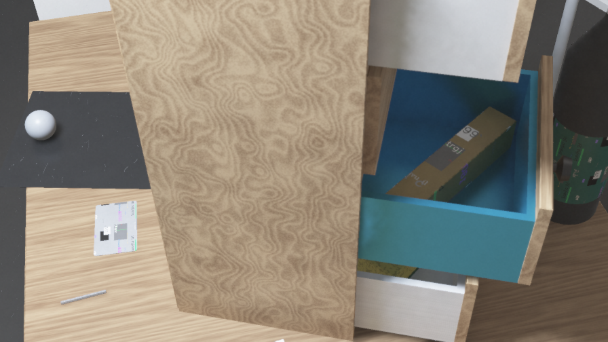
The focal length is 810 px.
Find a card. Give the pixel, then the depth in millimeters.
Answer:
(115, 228), 1053 millimeters

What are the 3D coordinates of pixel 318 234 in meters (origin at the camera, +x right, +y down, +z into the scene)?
(0.014, 0.063, 0.806)

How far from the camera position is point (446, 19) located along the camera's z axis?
2.014ft

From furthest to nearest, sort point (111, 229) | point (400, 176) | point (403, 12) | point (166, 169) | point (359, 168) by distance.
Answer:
1. point (111, 229)
2. point (400, 176)
3. point (166, 169)
4. point (359, 168)
5. point (403, 12)

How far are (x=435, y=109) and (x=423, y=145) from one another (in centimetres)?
4.6

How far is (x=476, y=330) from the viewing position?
93.9 centimetres

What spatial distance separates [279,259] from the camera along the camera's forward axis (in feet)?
2.79

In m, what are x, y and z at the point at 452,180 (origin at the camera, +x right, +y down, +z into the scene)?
(0.158, 0.010, 0.864)

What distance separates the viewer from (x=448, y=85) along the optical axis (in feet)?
3.05

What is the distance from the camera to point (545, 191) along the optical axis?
29.38 inches

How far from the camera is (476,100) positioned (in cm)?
93.7

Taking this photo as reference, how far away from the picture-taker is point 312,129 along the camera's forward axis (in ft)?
2.31

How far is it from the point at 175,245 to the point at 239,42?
0.30 meters

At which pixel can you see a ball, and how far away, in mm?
[40,125], 1141 mm

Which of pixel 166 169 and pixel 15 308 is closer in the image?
pixel 166 169

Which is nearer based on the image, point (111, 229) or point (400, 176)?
point (400, 176)

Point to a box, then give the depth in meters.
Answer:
(459, 159), 0.877 meters

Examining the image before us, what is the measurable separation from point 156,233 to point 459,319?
1.320ft

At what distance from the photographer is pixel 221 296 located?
0.92 metres

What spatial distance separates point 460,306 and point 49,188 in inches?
22.69
